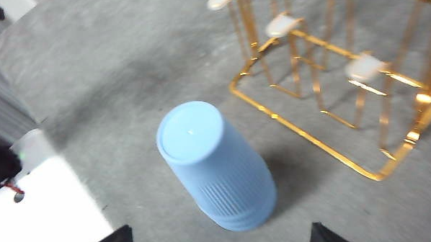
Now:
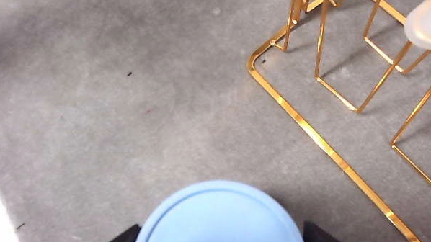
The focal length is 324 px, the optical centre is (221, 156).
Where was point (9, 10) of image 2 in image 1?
[83, 91]
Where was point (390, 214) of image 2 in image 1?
[330, 150]
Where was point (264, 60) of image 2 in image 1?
[240, 83]
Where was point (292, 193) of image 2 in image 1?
[268, 152]
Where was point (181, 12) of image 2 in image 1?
[187, 69]
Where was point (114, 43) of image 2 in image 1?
[149, 95]
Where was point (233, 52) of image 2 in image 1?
[221, 83]
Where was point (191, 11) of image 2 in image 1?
[193, 67]
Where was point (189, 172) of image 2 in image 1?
hidden
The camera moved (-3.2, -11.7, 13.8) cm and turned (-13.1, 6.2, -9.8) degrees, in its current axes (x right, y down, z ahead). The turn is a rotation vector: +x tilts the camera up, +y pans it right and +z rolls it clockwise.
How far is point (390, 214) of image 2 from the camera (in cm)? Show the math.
In image 1: (330, 150)
Lens distortion: small
Without the rotation = (330, 150) rotated by (13.1, -6.2, 9.8) degrees = (300, 92)
Parallax in y = 92 - 214 = -122 px
Pixels from centre = 92 - 156 = -64 px
Depth = (focal length · move down - pixels from centre · move ahead) / parallax = (324 · (-11.7) - (-64) · 13.8) / (-122) = (-3790.8 - (-883.2)) / (-122) = -2907.6 / (-122) = 23.8 cm
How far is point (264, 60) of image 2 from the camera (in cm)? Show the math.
In image 1: (240, 83)
Lens distortion: small
Without the rotation = (240, 83) rotated by (13.1, -6.2, 9.8) degrees = (225, 2)
Parallax in y = 2 - 60 = -58 px
Pixels from centre = 2 - 156 = -154 px
Depth = (focal length · move down - pixels from centre · move ahead) / parallax = (324 · (-11.7) - (-154) · 13.8) / (-58) = (-3790.8 - (-2125.2)) / (-58) = -1665.6 / (-58) = 28.7 cm
